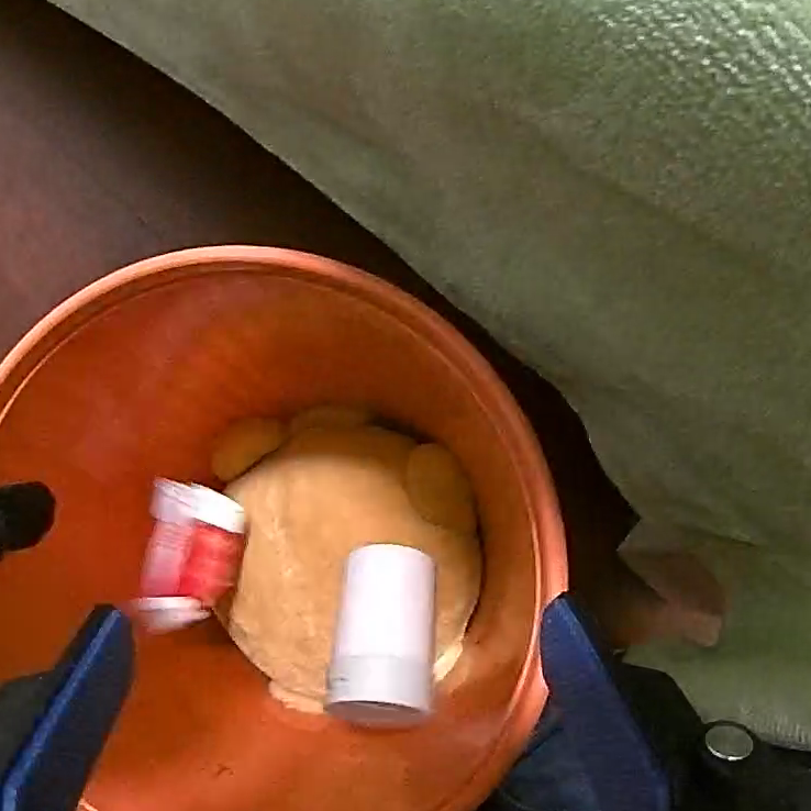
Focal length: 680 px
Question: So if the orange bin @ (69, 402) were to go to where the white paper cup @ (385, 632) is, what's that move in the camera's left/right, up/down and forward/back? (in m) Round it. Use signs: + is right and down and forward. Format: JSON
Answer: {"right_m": 0.14, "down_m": 0.11, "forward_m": 0.03}

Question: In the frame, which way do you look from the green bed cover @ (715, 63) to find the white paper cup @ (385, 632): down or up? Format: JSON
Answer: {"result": "down"}

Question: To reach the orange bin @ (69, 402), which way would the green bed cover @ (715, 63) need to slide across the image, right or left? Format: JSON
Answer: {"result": "left"}

